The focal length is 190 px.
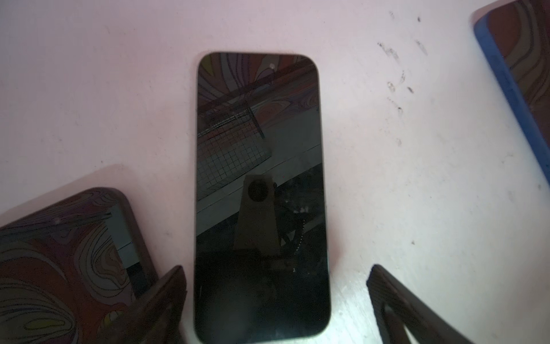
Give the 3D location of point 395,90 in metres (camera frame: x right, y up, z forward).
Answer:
(0.083, 0.051, 0.133)

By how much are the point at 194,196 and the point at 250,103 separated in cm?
5.9

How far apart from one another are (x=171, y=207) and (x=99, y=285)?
44 mm

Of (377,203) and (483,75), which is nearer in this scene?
(377,203)

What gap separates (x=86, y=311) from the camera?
0.09m

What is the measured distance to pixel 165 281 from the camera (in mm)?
81

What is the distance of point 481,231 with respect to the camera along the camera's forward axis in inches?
4.99

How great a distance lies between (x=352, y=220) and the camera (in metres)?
0.12

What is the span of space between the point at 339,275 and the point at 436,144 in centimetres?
10.5

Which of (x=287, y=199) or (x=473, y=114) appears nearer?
(x=287, y=199)

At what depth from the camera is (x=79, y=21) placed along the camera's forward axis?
0.11 meters

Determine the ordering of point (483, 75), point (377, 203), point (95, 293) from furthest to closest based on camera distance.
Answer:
1. point (483, 75)
2. point (377, 203)
3. point (95, 293)

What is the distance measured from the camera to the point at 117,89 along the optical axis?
0.366 ft

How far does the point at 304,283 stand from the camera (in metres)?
0.10

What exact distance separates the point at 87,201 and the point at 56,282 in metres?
0.04

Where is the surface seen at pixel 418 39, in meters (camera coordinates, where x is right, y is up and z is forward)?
(0.105, 0.090, 0.141)

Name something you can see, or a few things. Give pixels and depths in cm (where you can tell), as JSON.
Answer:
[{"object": "white table", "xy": [416, 208], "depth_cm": 12.3}, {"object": "phone", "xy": [259, 134]}]

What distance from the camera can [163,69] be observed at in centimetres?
11.6
